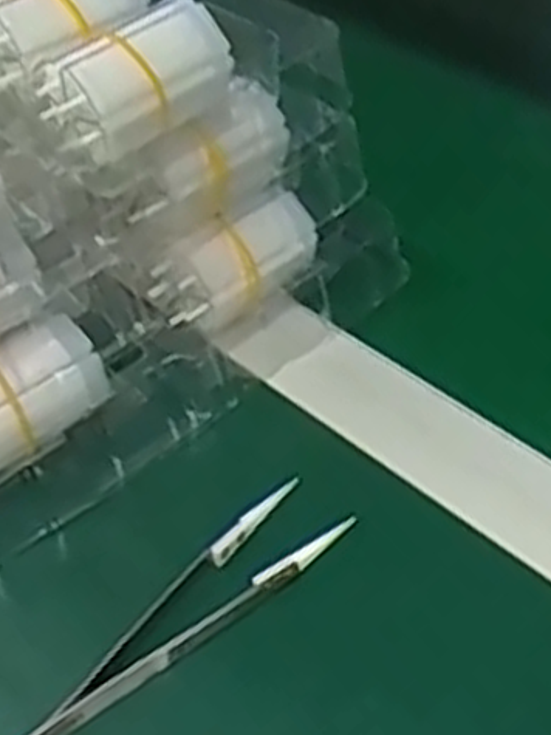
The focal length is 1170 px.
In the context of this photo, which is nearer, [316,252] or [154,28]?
[154,28]

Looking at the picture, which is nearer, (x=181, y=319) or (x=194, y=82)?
(x=194, y=82)

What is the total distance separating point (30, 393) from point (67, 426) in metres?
0.018

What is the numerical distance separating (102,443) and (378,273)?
4.90 inches

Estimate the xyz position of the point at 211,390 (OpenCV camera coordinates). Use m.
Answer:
(-0.024, 0.009, 0.442)

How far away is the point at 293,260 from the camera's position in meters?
0.459

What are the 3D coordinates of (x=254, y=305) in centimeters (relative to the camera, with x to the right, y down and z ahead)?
(-0.8, -2.4, 45.9)

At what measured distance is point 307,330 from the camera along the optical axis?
448 millimetres

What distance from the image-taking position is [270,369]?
449mm

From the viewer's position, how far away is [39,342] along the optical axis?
0.413 meters

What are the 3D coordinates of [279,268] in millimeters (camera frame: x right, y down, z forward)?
(2, -38, 456)

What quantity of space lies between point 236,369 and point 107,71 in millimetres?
120

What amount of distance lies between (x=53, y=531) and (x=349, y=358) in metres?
0.126

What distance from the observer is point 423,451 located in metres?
0.415

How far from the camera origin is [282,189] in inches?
17.47

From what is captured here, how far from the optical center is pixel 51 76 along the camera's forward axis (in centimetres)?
38.7

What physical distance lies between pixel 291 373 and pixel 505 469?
0.089 meters

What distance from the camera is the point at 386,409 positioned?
42.7 cm

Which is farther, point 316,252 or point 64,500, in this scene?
point 316,252

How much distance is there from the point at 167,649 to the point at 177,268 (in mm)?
151

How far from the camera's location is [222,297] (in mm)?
444
